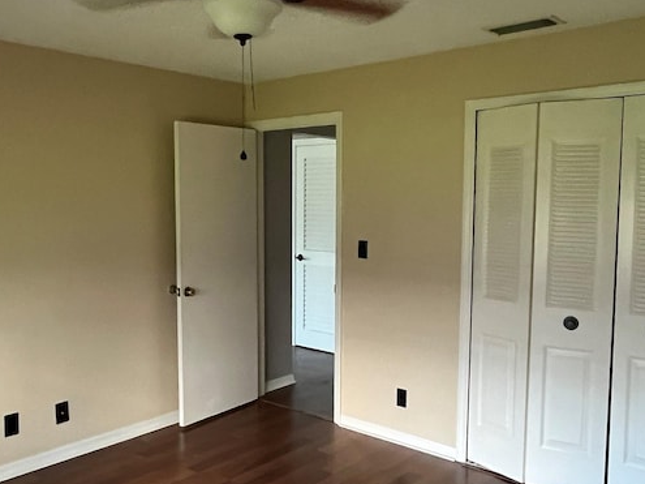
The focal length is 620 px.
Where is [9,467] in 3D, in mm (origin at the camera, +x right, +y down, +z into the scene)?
(-1649, 1189, 3158)

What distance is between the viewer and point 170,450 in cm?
356

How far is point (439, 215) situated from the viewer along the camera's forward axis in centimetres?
348

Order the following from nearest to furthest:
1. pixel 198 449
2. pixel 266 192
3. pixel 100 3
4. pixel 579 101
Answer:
1. pixel 100 3
2. pixel 579 101
3. pixel 198 449
4. pixel 266 192

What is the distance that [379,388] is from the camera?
380cm

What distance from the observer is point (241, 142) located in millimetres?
4155

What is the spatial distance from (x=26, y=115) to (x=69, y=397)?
157 centimetres

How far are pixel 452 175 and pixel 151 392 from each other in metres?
2.27

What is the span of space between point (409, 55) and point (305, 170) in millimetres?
2501

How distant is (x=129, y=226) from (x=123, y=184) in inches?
10.0

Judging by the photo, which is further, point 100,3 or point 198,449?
point 198,449

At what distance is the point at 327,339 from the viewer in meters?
5.87

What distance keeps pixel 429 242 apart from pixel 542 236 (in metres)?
0.64

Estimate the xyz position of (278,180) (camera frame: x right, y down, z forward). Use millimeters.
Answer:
(-333, -457, 4594)

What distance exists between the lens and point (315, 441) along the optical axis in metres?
3.74

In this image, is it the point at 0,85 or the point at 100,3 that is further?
the point at 0,85

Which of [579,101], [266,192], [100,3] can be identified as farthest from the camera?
[266,192]

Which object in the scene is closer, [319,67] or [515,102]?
[515,102]

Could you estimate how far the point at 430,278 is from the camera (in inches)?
139

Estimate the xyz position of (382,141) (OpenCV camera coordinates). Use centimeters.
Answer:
(35, -60, 369)

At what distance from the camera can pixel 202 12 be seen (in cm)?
265

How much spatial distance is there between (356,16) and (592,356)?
1.93m

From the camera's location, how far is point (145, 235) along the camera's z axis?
3.76 m
